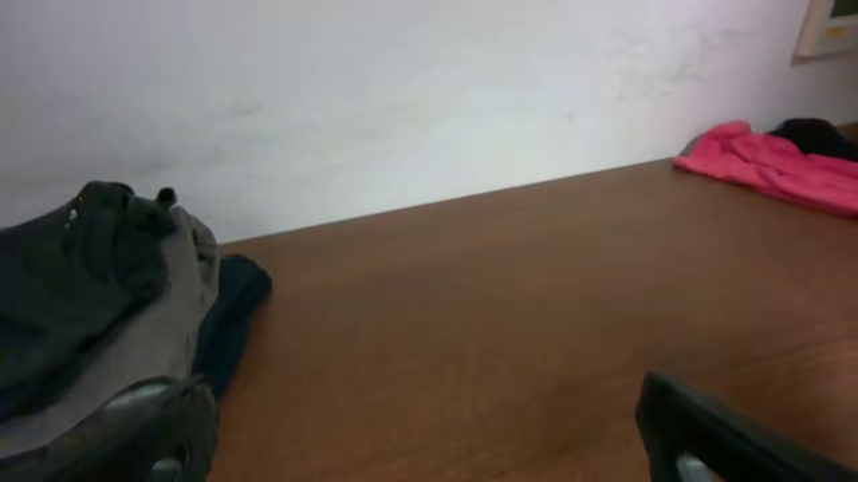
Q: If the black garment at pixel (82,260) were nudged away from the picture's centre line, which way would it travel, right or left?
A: Left
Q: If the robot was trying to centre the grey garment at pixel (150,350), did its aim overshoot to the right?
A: Yes
